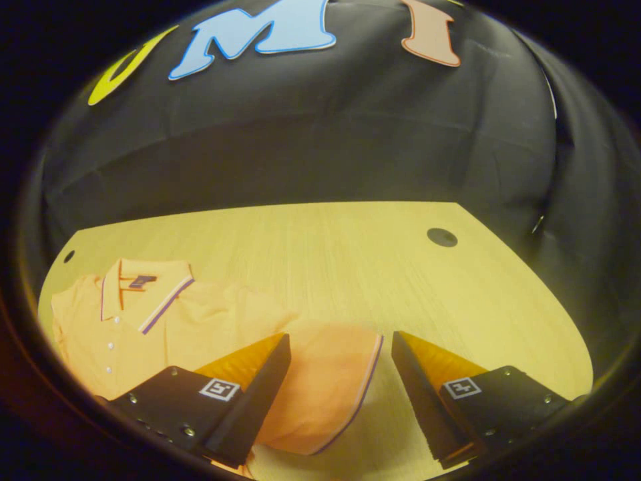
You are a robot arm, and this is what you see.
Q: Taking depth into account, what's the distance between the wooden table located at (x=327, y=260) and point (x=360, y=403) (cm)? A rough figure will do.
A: 19 centimetres.
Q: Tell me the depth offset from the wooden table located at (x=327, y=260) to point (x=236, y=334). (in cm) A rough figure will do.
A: -9 centimetres.
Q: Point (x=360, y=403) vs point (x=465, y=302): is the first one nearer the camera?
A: Yep.
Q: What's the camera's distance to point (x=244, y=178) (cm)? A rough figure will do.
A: 38 centimetres.
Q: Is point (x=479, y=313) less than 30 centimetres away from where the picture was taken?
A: Yep.
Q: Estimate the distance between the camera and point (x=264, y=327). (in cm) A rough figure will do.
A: 18 centimetres.
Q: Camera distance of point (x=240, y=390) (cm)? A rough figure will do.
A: 6 centimetres.
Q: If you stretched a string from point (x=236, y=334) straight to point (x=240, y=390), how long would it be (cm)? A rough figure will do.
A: 12 centimetres.
